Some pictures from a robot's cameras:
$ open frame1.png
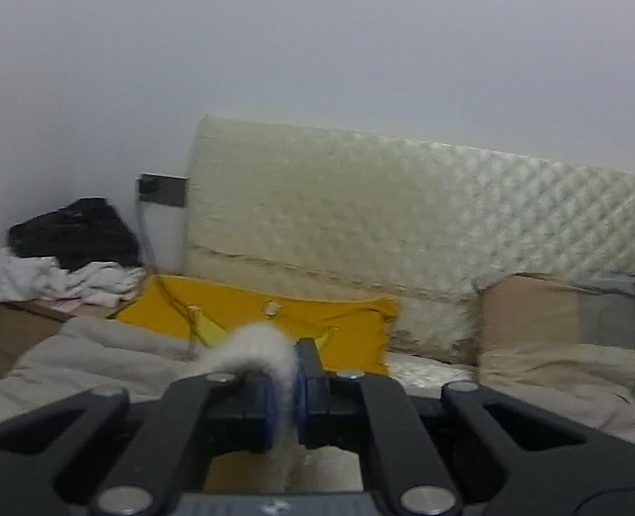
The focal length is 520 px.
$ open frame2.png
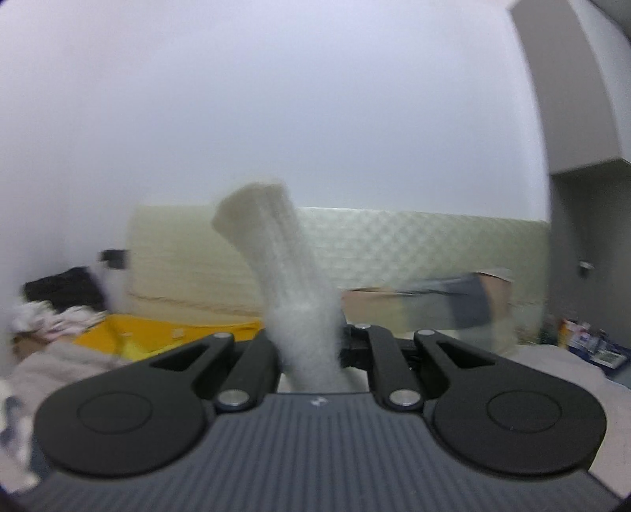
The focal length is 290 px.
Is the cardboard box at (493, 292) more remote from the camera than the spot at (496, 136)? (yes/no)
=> no
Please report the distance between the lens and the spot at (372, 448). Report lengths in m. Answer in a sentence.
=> The spot at (372, 448) appears at a camera distance of 0.04 metres.
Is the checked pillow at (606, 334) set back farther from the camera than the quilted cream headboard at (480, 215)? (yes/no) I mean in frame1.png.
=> no
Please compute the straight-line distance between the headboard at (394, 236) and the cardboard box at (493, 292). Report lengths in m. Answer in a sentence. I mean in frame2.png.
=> The segment joining the headboard at (394, 236) and the cardboard box at (493, 292) has a length of 0.45 metres.
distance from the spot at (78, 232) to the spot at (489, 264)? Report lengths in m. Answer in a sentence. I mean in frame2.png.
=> Between the spot at (78, 232) and the spot at (489, 264), the distance is 1.93 metres.
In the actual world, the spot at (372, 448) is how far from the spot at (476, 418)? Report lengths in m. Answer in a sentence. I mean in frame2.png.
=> Going straight from the spot at (372, 448) to the spot at (476, 418) covers 0.02 metres.
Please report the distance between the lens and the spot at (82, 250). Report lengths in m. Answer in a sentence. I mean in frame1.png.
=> By my estimate, the spot at (82, 250) is 1.38 metres from the camera.
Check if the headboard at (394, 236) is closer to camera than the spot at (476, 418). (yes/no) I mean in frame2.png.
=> no
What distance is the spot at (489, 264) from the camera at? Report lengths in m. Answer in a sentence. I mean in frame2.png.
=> In camera coordinates, the spot at (489, 264) has a depth of 1.06 metres.
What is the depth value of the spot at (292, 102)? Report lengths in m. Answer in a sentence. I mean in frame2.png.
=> The range from the camera to the spot at (292, 102) is 1.12 metres.
